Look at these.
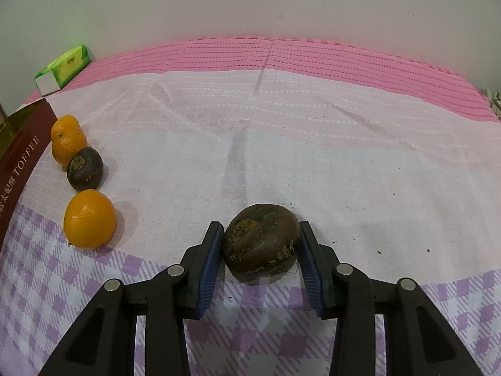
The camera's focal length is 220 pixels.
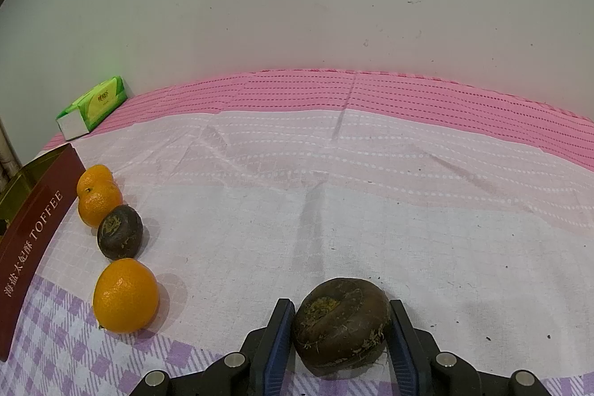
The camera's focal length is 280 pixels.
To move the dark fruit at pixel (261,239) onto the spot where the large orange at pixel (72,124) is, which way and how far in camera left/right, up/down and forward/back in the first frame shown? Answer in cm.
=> Left by 19.8 centimeters; up by 8.0 centimeters; forward by 7.5 centimeters
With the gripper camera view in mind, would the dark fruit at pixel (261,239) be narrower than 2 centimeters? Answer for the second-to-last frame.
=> No
